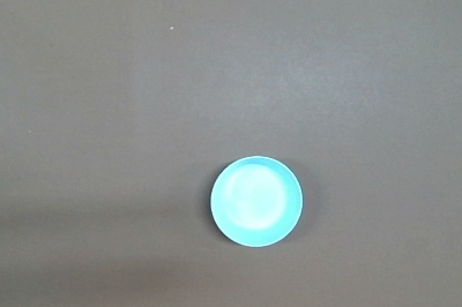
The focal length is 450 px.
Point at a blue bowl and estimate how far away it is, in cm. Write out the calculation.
Position in the image: (255, 195)
Endpoints: (210, 201), (302, 201)
Size in the image = 302 - 210 = 92 px
Physical size ≈ 12.3 cm
Depth = focal length · physical size / size in the image = 450 · 12.3 / 92 = 60.2 cm
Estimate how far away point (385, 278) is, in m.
0.645
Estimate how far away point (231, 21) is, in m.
0.587
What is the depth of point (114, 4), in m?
0.582
